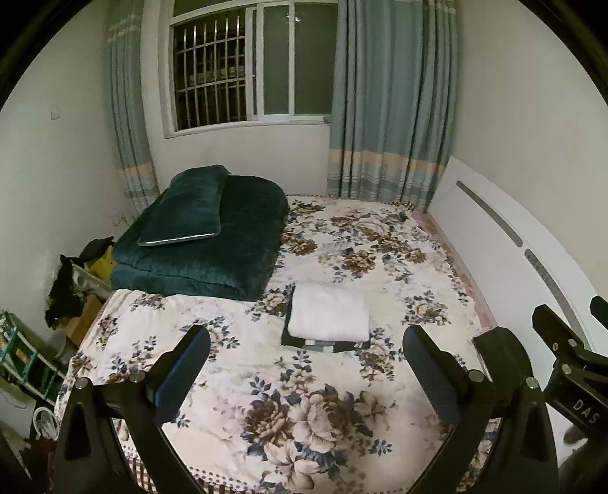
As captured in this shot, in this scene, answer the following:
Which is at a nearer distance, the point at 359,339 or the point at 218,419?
the point at 218,419

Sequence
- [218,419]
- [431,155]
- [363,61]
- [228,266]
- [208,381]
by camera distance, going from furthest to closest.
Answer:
[431,155] → [363,61] → [228,266] → [208,381] → [218,419]

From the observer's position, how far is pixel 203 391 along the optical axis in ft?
1.714

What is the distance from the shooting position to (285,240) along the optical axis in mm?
1068

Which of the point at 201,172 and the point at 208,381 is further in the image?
the point at 201,172

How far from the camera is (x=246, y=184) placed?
3.641 feet

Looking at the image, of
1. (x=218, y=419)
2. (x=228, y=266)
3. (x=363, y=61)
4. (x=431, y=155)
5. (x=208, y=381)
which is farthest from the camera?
(x=431, y=155)

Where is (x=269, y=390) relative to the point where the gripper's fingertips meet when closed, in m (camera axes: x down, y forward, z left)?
(0.343, 0.419, 0.115)

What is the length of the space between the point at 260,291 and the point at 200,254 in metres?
0.263

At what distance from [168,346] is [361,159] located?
146.6 centimetres

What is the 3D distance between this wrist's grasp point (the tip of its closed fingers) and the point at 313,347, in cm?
58.2

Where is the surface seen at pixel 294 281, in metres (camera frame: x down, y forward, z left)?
(0.101, 0.882, 0.062)

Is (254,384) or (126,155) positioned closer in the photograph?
(254,384)

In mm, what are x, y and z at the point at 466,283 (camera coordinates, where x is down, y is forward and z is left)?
(133, 904, -746)

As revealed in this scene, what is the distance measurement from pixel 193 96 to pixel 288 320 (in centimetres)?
174.7

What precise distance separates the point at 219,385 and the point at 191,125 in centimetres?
177.6

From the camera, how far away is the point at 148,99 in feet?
3.650

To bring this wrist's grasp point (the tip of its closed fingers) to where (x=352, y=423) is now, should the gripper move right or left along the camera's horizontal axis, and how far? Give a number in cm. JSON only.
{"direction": "right", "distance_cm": 11.2}

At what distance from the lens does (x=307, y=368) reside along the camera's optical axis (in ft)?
2.002

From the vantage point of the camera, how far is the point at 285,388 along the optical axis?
560mm

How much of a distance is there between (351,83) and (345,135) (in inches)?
14.10

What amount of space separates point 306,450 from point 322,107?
69.57 inches

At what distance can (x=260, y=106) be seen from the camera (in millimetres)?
1304

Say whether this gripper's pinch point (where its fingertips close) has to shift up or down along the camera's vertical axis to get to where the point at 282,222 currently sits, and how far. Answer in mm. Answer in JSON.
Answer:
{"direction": "up", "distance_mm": 198}

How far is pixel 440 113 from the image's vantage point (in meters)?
1.096

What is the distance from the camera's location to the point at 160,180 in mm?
1503

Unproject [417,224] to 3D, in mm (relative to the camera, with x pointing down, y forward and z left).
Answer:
(-188, 1254, -637)
